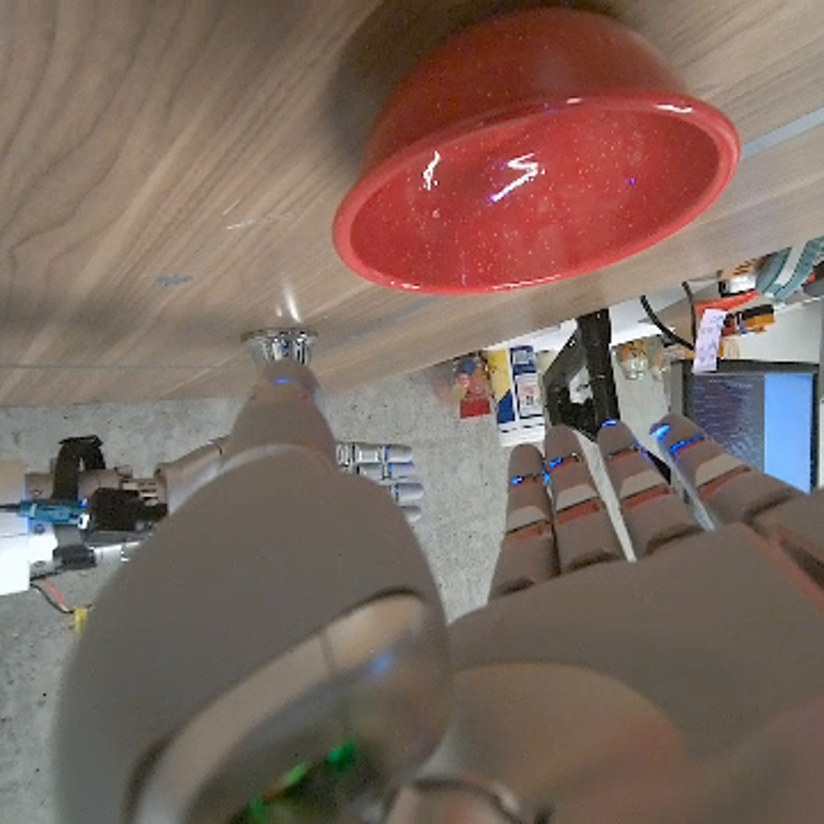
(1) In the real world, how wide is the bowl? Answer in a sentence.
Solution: The physical width of the bowl comes out to 14.7 cm.
